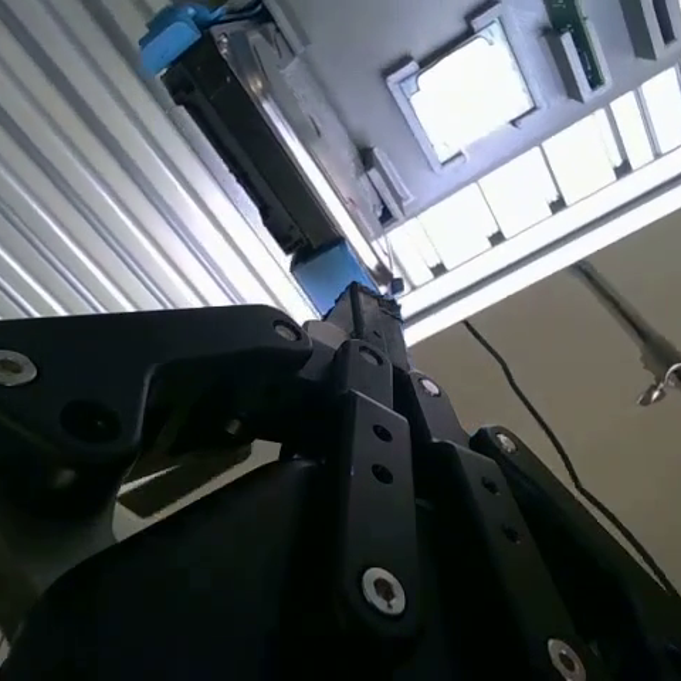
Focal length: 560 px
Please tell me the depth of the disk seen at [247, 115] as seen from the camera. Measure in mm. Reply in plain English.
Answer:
The depth of the disk seen at [247, 115] is 155 mm.
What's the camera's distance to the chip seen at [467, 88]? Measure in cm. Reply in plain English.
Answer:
The distance between the lens and the chip seen at [467, 88] is 27.4 cm.
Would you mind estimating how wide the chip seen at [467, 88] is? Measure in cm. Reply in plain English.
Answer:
In reality, the chip seen at [467, 88] is 5.2 cm wide.
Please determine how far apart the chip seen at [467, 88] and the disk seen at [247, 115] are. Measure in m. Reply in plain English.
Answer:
The estimated distance from the disk seen at [247, 115] to the chip seen at [467, 88] is 0.159 m.
